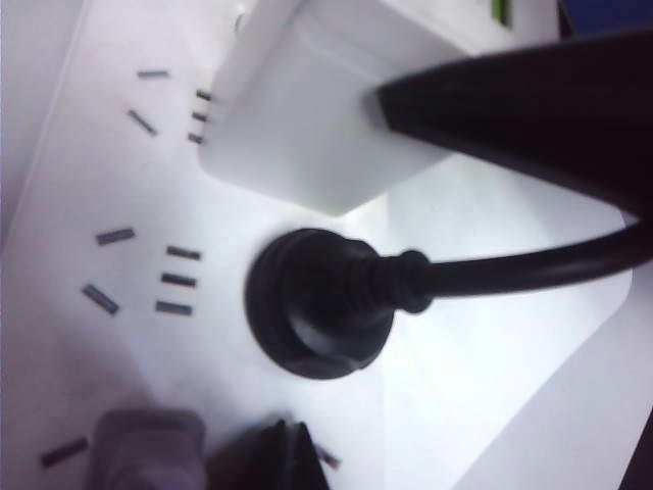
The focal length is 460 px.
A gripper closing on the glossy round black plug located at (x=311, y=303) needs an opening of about 4 cm.
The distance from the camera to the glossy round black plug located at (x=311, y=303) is 10 cm.
